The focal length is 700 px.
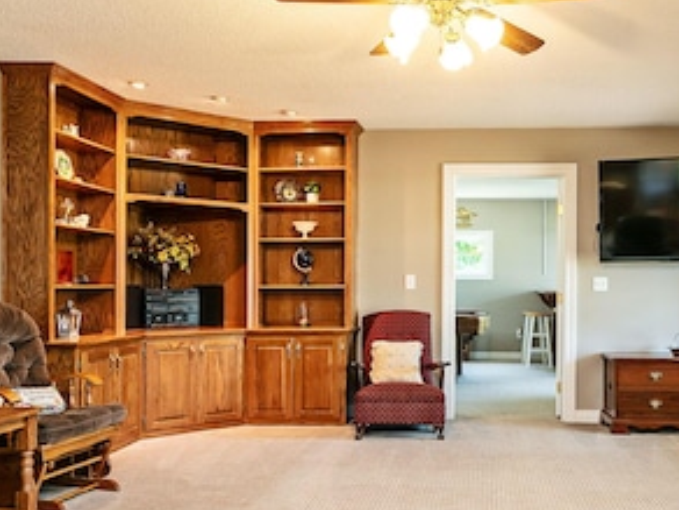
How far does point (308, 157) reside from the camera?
633cm

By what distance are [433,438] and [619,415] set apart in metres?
1.49

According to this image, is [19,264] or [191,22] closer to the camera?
[191,22]

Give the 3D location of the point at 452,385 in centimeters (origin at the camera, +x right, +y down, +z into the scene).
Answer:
(100, 113, 596)

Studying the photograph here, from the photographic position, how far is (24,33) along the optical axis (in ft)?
13.7

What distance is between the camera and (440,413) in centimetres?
527

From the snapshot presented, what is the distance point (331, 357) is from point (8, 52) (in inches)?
121

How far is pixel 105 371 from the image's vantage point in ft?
17.0

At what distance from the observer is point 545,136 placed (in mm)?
5969

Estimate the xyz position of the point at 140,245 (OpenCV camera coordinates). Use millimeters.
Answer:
(-1554, -62, 5978)

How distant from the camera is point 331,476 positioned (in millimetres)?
4316

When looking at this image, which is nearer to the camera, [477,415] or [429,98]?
[429,98]

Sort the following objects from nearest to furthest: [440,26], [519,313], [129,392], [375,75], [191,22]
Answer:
[440,26]
[191,22]
[375,75]
[129,392]
[519,313]

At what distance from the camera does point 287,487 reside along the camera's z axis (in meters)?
4.10

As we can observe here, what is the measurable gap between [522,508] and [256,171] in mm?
3716

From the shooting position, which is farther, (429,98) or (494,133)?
(494,133)

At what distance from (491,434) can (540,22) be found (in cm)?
322

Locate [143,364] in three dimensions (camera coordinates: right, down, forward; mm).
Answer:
(-1435, 834, 5529)

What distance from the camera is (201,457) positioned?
4906 millimetres

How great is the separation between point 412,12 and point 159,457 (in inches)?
139

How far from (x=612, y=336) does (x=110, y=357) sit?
399 centimetres

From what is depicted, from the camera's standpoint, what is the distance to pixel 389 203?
6212 mm

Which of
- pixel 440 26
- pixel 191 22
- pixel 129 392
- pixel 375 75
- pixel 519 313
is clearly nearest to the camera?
pixel 440 26
